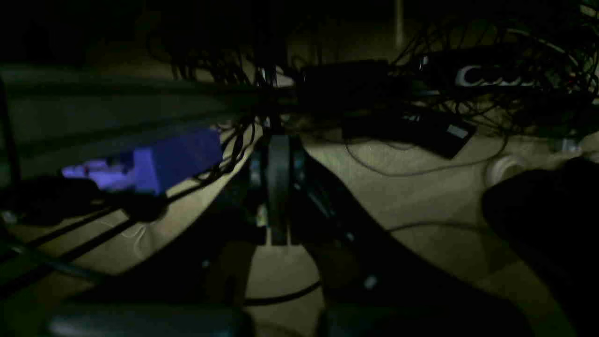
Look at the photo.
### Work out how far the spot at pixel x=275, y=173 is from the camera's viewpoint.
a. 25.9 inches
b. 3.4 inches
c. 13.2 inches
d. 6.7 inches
b.

